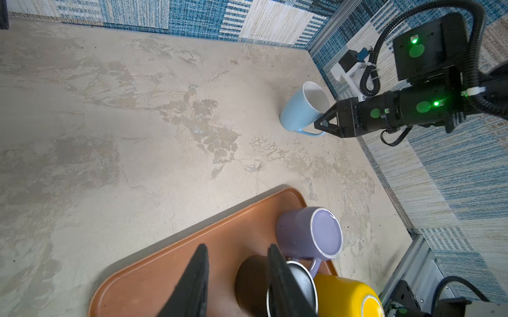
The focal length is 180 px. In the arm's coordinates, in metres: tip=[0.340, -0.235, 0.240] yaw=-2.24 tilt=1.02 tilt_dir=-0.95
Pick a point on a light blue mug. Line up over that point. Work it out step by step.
Light blue mug: at (307, 105)
Where the gripper would land: (182, 256)
Gap right in the picture ≈ 0.208 m
Gap up in the picture ≈ 0.269 m
Picture right, in the arm's axes = (cos(yaw), sin(yaw)) = (cos(-2.24), sin(-2.24)) = (-0.620, -0.784)
Picture up, in the arm's axes = (-sin(yaw), cos(yaw)) = (0.784, -0.620)
Move = gap right · picture right + gap up · picture up = 0.208 · (-0.620, -0.784) + 0.269 · (0.784, -0.620) = (0.082, -0.330) m
Target = tip + move = (0.340, -0.235) + (0.082, -0.330) = (0.422, -0.565) m
Distance to move = √(0.082² + (-0.330)²) = 0.340 m
Already lined up (within 0.02 m)? 0.340 ≥ 0.02, so no
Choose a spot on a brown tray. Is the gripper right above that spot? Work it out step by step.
Brown tray: at (135, 292)
Where the gripper would land: (182, 256)
Gap right in the picture ≈ -0.054 m
Gap up in the picture ≈ -0.039 m
Picture right, in the arm's axes = (cos(yaw), sin(yaw)) = (cos(-2.24), sin(-2.24)) = (-0.620, -0.784)
Picture up, in the arm's axes = (-sin(yaw), cos(yaw)) = (0.784, -0.620)
Move = gap right · picture right + gap up · picture up = -0.054 · (-0.620, -0.784) + (-0.039) · (0.784, -0.620) = (0.003, 0.067) m
Target = tip + move = (0.340, -0.235) + (0.003, 0.067) = (0.343, -0.168) m
Distance to move = √(0.003² + 0.067²) = 0.067 m
Lined up (within 0.02 m)? 0.067 ≥ 0.02, so no
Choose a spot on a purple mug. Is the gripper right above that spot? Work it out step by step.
Purple mug: at (307, 230)
Where the gripper would land: (182, 256)
Gap right in the picture ≈ 0.179 m
Gap up in the picture ≈ 0.032 m
Picture right, in the arm's axes = (cos(yaw), sin(yaw)) = (cos(-2.24), sin(-2.24)) = (-0.620, -0.784)
Picture up, in the arm's axes = (-sin(yaw), cos(yaw)) = (0.784, -0.620)
Move = gap right · picture right + gap up · picture up = 0.179 · (-0.620, -0.784) + 0.032 · (0.784, -0.620) = (-0.086, -0.160) m
Target = tip + move = (0.340, -0.235) + (-0.086, -0.160) = (0.254, -0.395) m
Distance to move = √((-0.086)² + (-0.160)²) = 0.182 m
Lined up (within 0.02 m)? 0.182 ≥ 0.02, so no
